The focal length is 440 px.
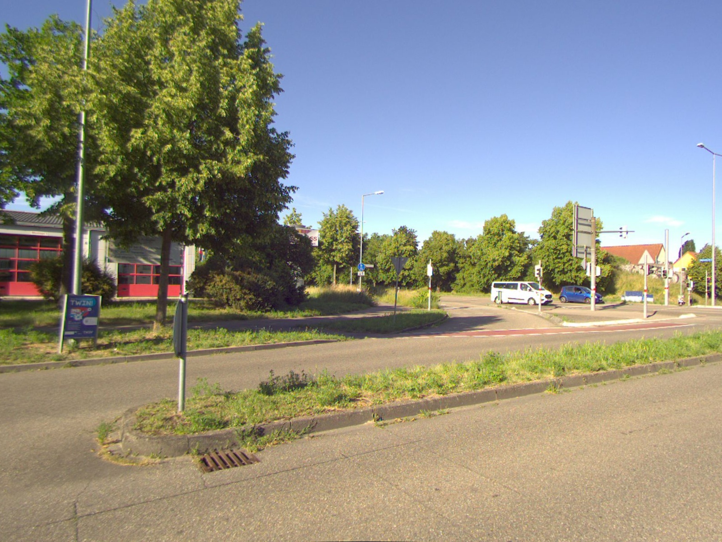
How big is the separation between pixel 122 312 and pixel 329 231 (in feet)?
82.2

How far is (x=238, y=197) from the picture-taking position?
11.5 metres

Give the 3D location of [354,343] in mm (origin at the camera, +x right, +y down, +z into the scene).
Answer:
(-190, 1863, 11820)

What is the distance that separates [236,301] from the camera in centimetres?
1972

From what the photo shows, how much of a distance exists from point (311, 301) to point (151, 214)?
615 inches

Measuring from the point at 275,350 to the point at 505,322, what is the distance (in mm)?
11862

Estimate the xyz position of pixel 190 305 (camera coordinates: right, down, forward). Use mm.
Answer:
(-7316, 1408, 19128)

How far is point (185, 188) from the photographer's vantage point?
33.0 ft

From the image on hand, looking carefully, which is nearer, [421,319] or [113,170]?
[113,170]

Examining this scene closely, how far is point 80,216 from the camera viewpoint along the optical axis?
11.4 metres

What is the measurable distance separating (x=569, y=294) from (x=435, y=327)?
94.4 feet

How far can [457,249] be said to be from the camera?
77.2 meters

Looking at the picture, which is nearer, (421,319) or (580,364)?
(580,364)

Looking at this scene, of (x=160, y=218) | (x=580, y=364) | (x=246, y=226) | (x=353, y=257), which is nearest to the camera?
(x=580, y=364)

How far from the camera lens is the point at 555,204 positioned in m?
59.5

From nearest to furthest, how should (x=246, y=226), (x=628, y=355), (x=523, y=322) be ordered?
(x=628, y=355), (x=246, y=226), (x=523, y=322)

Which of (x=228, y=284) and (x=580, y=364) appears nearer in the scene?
(x=580, y=364)

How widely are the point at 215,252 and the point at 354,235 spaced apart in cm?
2785

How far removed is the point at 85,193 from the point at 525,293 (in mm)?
32728

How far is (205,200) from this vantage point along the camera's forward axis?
10.3 metres

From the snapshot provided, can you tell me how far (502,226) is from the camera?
67.3 m

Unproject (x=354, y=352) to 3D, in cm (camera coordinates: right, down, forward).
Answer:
(-14, 181, 1025)

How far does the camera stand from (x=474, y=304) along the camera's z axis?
110 feet
